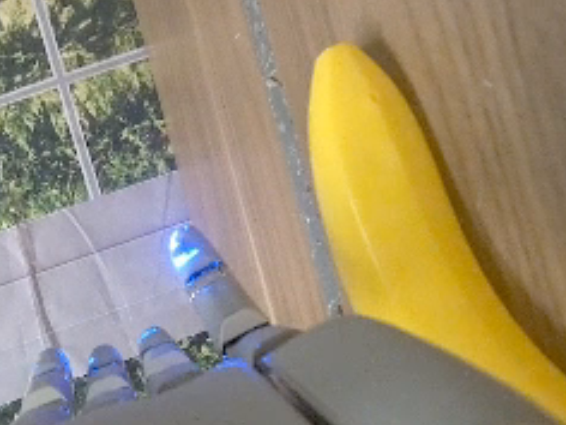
Query: is the spot at column 548, row 49 closer than 34 cm to the camera
Result: yes
Query: is the yellow banana @ column 454, row 306 closer than 40 cm to the camera
Result: yes
Query: is the spot at column 94, row 325 closer than 91 cm to the camera
Result: yes
